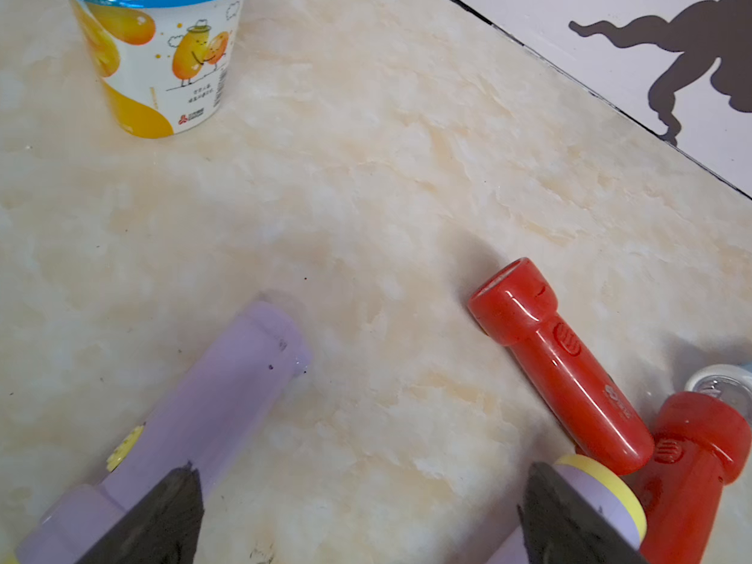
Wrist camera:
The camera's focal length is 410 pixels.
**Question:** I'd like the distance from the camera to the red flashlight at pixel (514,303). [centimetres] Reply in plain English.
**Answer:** I'd estimate 22.4 centimetres.

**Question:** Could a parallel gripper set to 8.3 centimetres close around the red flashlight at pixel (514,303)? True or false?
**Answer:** true

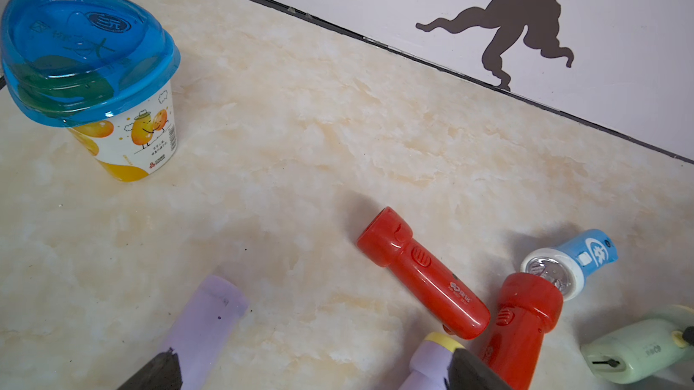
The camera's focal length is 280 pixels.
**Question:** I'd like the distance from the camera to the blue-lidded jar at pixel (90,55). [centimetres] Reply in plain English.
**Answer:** I'd estimate 17.0 centimetres.

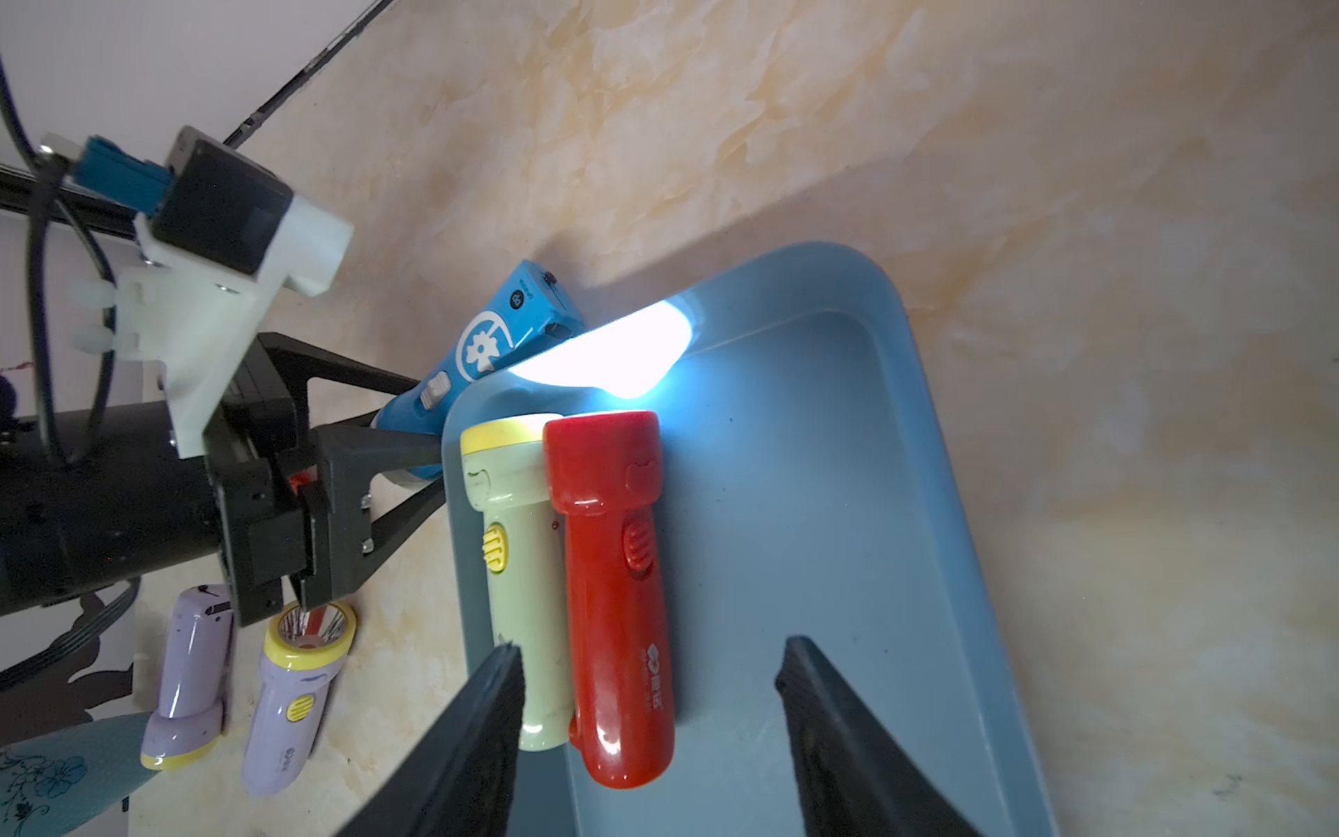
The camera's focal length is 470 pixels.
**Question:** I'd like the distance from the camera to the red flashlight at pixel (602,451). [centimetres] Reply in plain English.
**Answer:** I'd estimate 16.9 centimetres.

